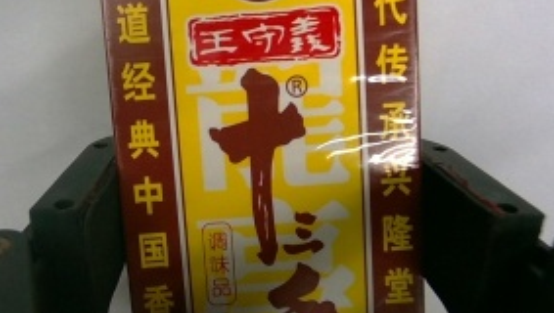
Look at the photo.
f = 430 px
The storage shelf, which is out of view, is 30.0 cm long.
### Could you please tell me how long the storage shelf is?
The storage shelf is 30.0 cm long.

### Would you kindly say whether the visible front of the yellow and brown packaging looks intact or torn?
The visible front of the packaging looks intact.

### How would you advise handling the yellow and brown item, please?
Gently, without crushing its sides

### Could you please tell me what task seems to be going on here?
Gripping a seasoning box

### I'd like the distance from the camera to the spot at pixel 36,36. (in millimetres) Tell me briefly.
The camera sees the spot at pixel 36,36 at a depth of 97 millimetres.

